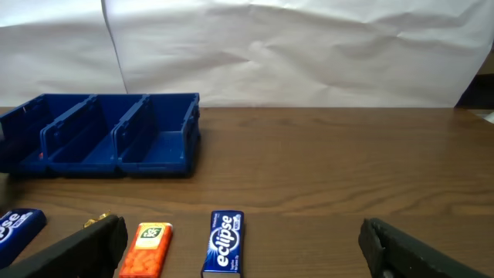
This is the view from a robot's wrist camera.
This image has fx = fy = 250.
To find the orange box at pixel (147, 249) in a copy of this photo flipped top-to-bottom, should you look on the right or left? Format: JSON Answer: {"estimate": "left"}
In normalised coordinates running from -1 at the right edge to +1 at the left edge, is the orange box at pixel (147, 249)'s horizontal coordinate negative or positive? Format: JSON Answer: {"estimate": "positive"}
